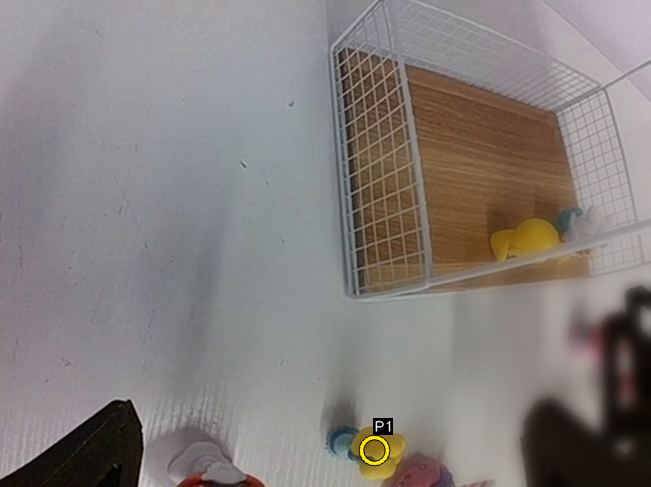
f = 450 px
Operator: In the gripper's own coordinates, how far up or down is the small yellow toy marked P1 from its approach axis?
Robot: Down by 13.8 cm.
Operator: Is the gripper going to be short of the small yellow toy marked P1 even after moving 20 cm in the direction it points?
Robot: No.
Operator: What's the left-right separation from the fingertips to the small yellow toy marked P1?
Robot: Right by 2.3 cm.
